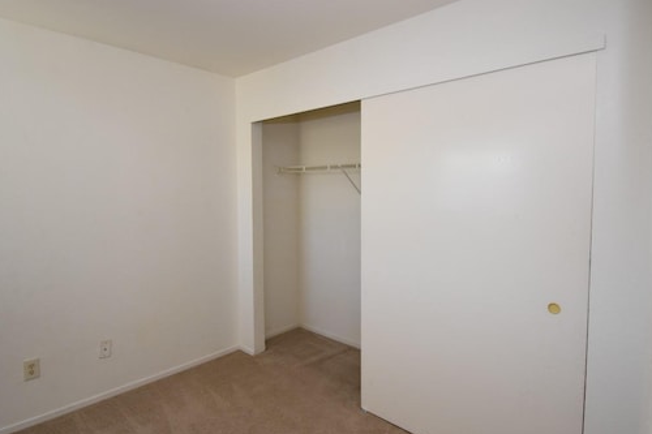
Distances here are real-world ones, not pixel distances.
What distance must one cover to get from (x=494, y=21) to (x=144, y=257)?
2.73 meters

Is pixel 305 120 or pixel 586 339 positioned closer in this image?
pixel 586 339

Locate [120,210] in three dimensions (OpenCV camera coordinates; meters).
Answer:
(-1.49, -0.05, 2.56)

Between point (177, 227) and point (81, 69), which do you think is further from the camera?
point (177, 227)

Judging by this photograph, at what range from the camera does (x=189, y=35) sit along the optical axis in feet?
7.49

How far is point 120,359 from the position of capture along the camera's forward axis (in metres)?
2.61

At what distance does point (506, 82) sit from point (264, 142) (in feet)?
7.48

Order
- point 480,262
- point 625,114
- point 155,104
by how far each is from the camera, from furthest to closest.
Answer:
point 155,104
point 480,262
point 625,114

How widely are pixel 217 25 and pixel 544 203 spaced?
2062mm

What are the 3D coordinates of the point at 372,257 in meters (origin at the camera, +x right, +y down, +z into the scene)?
(0.30, 0.26, 2.31)

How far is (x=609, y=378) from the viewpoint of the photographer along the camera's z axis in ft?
4.98

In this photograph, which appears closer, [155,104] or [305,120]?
[155,104]

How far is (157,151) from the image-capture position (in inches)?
108

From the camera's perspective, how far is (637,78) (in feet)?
4.65

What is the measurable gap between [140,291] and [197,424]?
3.46 ft

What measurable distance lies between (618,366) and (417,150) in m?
1.36

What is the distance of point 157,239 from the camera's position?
2.76 metres

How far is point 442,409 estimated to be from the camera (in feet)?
6.67

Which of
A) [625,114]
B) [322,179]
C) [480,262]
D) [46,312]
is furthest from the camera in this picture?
[322,179]

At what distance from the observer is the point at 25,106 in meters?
2.16

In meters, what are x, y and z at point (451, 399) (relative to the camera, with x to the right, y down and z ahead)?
(0.71, 1.03, 1.99)

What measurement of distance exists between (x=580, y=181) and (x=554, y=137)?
227mm

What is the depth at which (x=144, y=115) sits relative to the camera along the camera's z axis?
265cm
